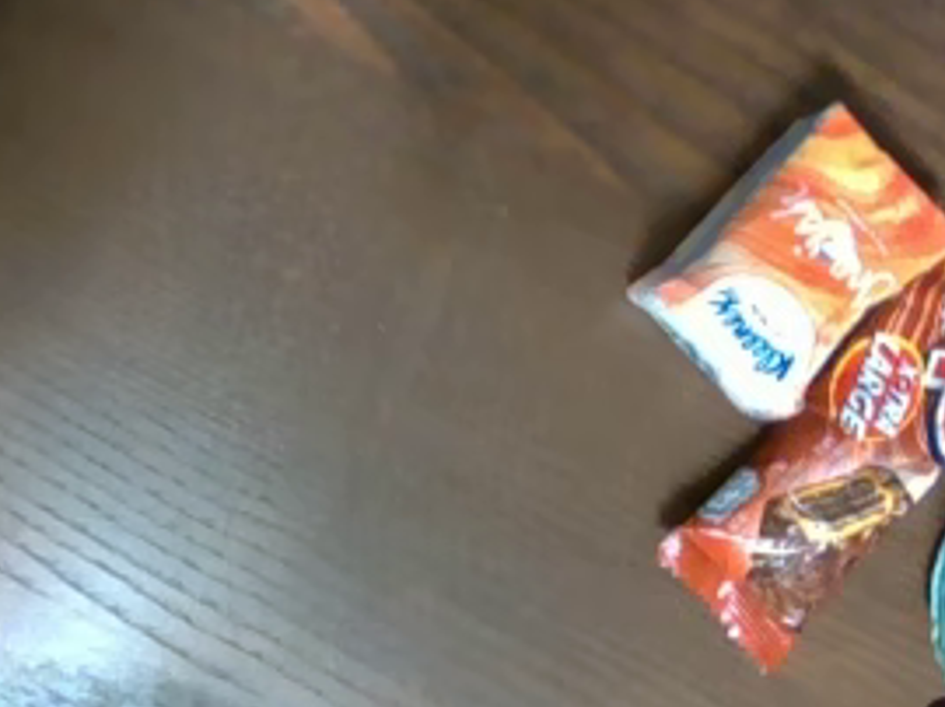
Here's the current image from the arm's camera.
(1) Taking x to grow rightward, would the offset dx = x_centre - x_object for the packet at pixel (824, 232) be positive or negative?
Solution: negative
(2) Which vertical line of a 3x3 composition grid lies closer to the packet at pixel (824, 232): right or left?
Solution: right
